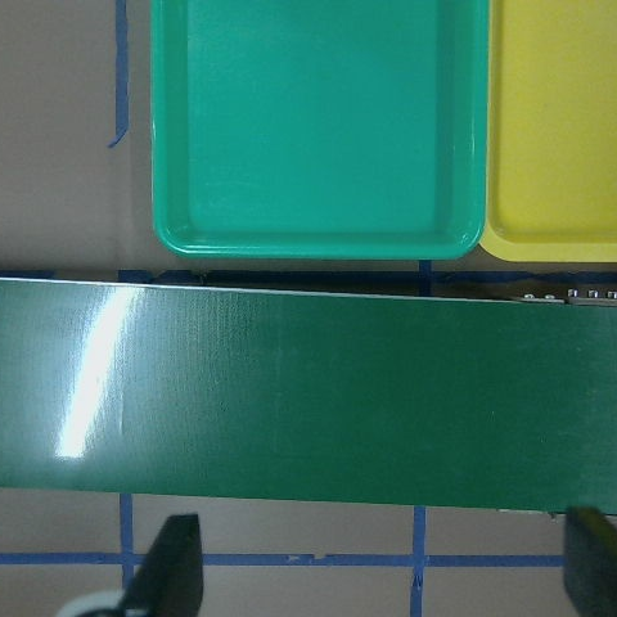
(1) Left/right offset of the green tray at (321, 122) with respect to the end effector? [inches]
Solution: The off-center distance of the green tray at (321, 122) from the gripper centerline is 0.9 inches left.
(2) Work out how far the green tray at (321, 122) is from the camera's viewpoint. [inches]
Solution: The green tray at (321, 122) is at a depth of 18.5 inches.
